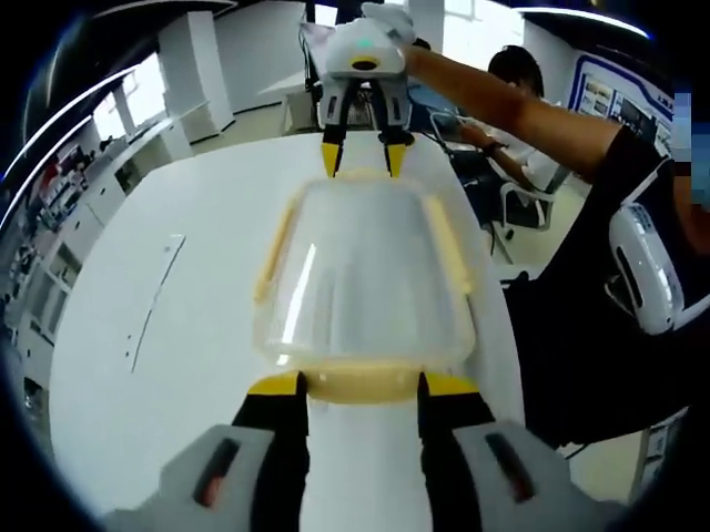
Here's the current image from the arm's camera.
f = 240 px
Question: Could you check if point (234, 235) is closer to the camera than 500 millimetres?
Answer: yes

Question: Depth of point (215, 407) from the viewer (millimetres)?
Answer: 207 millimetres

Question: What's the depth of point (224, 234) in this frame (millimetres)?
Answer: 383 millimetres

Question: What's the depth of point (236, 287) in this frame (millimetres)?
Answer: 314 millimetres

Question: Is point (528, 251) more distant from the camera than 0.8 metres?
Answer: yes

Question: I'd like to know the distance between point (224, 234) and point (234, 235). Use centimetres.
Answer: 2.6 centimetres

